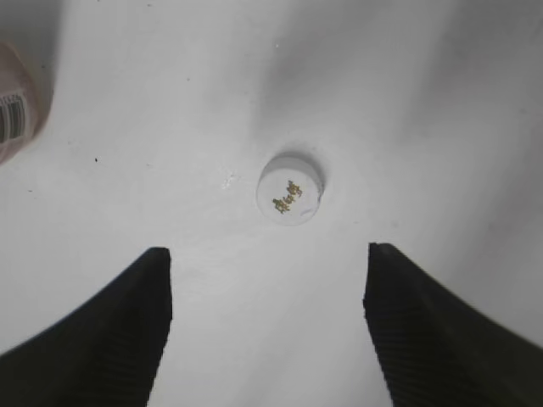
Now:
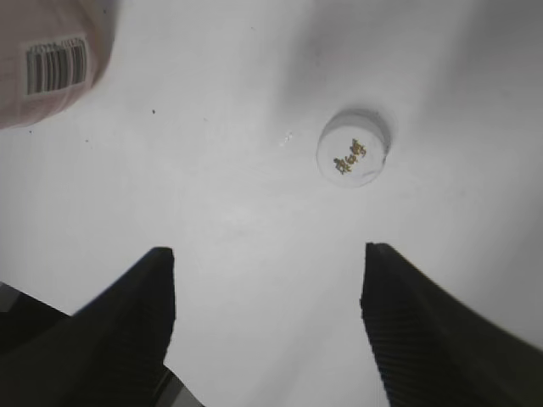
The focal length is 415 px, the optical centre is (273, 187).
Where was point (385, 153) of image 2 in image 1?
[320, 192]
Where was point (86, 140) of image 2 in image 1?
[29, 190]
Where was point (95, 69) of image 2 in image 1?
[35, 122]
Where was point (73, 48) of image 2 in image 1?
[10, 105]
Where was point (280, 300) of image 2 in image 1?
[233, 338]
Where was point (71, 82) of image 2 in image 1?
[9, 137]
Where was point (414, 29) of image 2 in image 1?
[336, 80]
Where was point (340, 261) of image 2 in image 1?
[288, 296]
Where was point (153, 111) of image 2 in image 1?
[96, 159]
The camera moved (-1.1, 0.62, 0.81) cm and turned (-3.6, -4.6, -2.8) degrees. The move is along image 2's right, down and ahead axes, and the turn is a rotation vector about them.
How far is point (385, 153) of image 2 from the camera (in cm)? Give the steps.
Same point in image 1: (320, 192)
Lens distortion: small
Without the rotation = (320, 192) rotated by (3.6, 4.6, 2.8) degrees = (355, 169)
Disparity in x = 355 - 385 = -30 px
Pixels from centre = 355 - 273 = 82 px
Depth = (focal length * move right - pixels from centre * move ahead) / disparity = (415 * (-1.1) - 82 * 0.81) / (-30) = (-456.5 - 66.42) / (-30) = -522.92 / (-30) = 17.4 cm
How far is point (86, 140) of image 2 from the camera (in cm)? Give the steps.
Same point in image 1: (29, 190)
Lens distortion: small
Without the rotation = (29, 190) rotated by (3.6, 4.6, 2.8) degrees = (72, 154)
Disparity in x = 72 - 86 = -14 px
Pixels from centre = 72 - 273 = -201 px
Depth = (focal length * move right - pixels from centre * move ahead) / disparity = (415 * (-1.1) - (-201) * 0.81) / (-14) = (-456.5 - (-162.81)) / (-14) = -293.69 / (-14) = 21.0 cm
